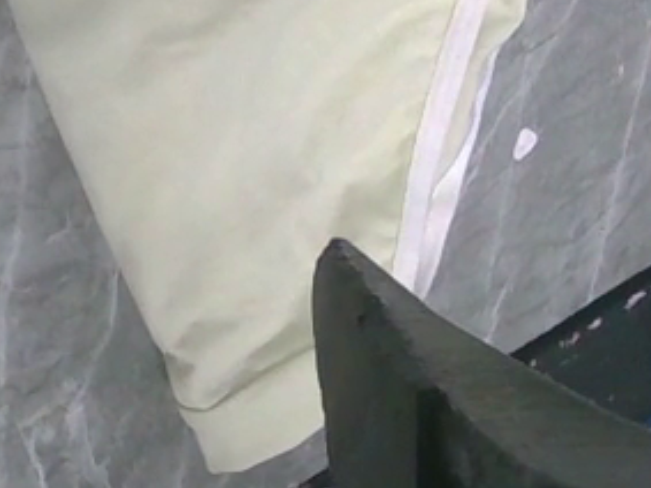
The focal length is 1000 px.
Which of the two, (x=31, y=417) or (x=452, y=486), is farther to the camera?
(x=31, y=417)

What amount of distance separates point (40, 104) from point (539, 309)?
19.4 cm

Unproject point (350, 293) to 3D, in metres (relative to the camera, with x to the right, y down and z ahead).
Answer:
(0.003, 0.006, 0.121)

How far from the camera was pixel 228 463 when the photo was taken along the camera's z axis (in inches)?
10.52

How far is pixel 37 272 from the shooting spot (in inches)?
9.11

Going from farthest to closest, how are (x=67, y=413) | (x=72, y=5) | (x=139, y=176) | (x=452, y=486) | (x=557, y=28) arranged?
(x=557, y=28) → (x=67, y=413) → (x=139, y=176) → (x=72, y=5) → (x=452, y=486)

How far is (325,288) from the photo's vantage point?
13.9 cm

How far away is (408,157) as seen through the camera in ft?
0.93

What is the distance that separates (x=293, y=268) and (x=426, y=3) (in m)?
0.08

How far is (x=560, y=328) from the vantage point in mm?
357

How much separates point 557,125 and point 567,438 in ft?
0.82

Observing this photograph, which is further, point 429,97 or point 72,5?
point 429,97

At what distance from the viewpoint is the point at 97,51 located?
210 mm

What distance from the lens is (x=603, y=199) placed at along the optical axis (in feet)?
1.14

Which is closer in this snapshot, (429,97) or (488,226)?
(429,97)

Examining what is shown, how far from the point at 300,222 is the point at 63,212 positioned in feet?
0.22

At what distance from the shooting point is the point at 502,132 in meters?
0.31

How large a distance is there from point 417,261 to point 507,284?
0.184 ft

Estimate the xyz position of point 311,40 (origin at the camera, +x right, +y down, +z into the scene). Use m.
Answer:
(-0.004, -0.051, 0.247)

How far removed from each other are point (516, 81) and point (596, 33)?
34 millimetres

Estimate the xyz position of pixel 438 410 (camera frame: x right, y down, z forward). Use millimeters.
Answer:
(9, 14, 86)

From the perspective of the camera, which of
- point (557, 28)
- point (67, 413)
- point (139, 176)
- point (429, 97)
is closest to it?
point (139, 176)

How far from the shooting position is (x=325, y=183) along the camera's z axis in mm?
270
